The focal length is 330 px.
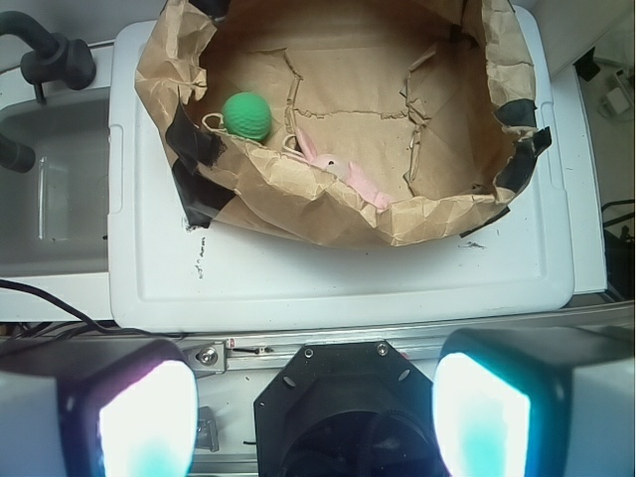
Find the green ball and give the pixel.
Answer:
[246,115]

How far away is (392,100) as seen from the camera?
0.889 feet

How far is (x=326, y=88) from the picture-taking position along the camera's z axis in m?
0.272

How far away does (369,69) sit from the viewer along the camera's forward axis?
273mm

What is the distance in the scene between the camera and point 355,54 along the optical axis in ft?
0.899

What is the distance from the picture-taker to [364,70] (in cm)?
27.3
